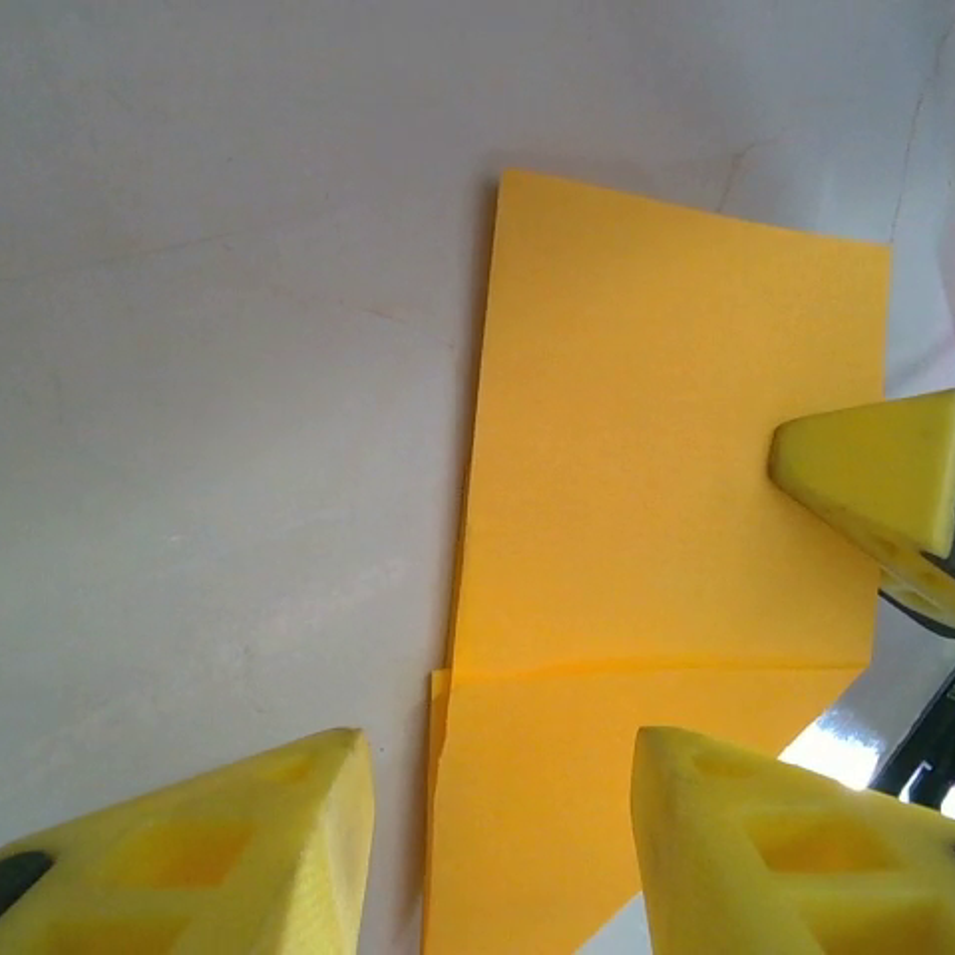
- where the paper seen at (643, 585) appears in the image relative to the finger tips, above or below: above
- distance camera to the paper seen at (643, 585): 17.0cm
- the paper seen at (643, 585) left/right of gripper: right
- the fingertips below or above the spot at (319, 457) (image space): below
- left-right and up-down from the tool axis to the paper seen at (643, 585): 3.1cm to the right, 2.3cm down
